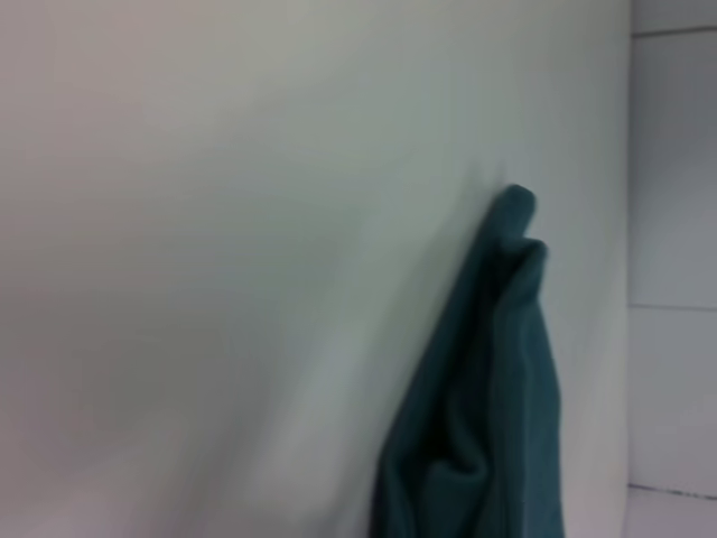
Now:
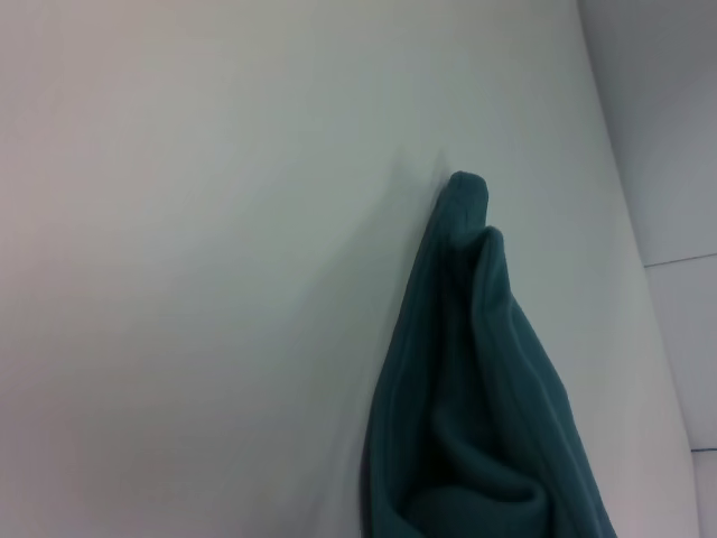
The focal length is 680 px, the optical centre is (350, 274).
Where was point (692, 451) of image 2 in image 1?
[629, 485]
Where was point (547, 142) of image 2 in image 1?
[578, 172]
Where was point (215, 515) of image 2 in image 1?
[313, 426]
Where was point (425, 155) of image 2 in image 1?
[491, 164]
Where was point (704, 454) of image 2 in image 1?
[638, 490]
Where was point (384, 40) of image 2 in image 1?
[483, 56]
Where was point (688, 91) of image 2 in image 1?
[709, 151]
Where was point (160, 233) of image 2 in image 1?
[318, 193]
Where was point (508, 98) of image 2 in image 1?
[558, 124]
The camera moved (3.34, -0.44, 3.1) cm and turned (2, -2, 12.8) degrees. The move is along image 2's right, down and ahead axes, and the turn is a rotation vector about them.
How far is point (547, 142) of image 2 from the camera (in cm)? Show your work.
In image 1: (578, 172)
Lens distortion: small
Without the rotation = (578, 172) rotated by (-2, 2, -12.8) degrees = (577, 144)
Shift in x = 577 - 547 = 30 px
Pixels from centre = 577 - 350 = 227 px
Depth = (focal length · move right - pixels from centre · move ahead) / shift = (680 · 3.34 - 227 · 3.1) / 30 = (2271.2 - 703.7) / 30 = 1567.5 / 30 = 52.2 cm
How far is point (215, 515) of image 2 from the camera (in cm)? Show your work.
In image 1: (313, 426)
Lens distortion: small
Without the rotation = (313, 426) rotated by (-2, 2, -12.8) degrees = (374, 453)
Shift in x = 374 - 215 = 159 px
Pixels from centre = 374 - 350 = 24 px
Depth = (focal length · move right - pixels from centre · move ahead) / shift = (680 · 3.34 - 24 · 3.1) / 159 = (2271.2 - 74.4) / 159 = 2196.8 / 159 = 13.8 cm
